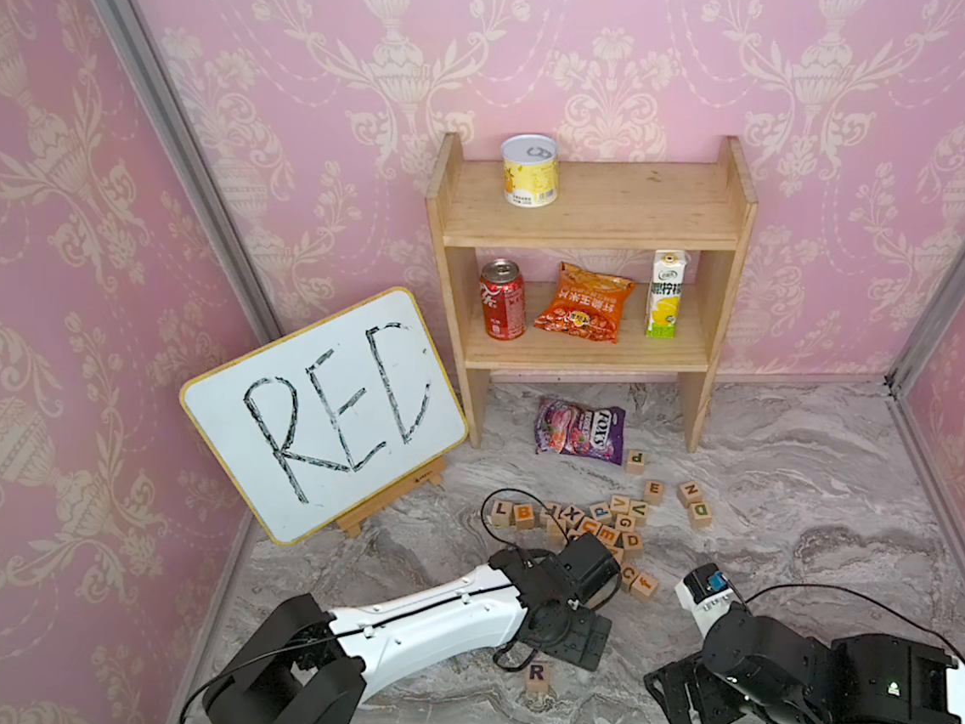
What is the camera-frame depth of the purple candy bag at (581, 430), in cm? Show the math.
True span ~ 16.4 cm
Edge pixels: (536, 425), (626, 436)
Span in the image = sqrt((626 - 536)**2 + (436 - 425)**2) = 91 px
Focal length ~ 630 px
Depth = focal length * true span / span in the image = 630 * 16.4 / 91 = 113.5 cm
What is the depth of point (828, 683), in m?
0.512
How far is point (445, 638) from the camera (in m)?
0.525
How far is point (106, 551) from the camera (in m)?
0.770
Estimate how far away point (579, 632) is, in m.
0.768
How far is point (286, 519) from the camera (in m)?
0.928
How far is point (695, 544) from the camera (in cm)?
100.7
